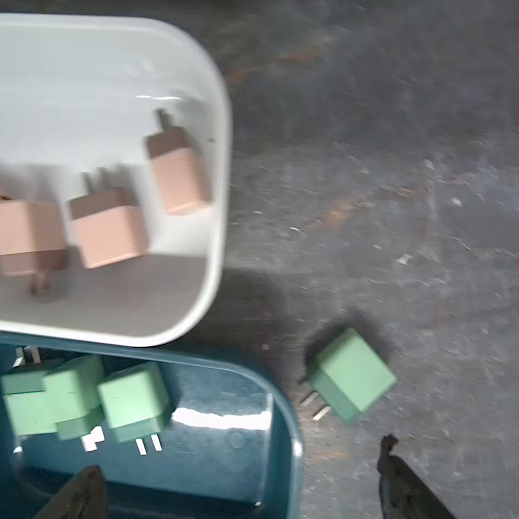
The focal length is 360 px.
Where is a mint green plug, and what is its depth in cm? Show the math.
Pixel: (350, 375)
Edges: (323, 399), (375, 352)
Apparent span = √((375 − 323)² + (399 − 352)²) = 70 px
Real span ≈ 4.5 cm
Depth = focal length × real span ÷ apparent span = 360 × 4.5 ÷ 70 = 23.1 cm
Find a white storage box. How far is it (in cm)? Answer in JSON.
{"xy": [29, 99], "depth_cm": 26.1}
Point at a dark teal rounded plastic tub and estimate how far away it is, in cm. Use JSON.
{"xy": [205, 499], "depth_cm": 28.9}
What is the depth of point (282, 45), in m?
0.238
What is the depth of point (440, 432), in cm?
26.3
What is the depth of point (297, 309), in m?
0.262
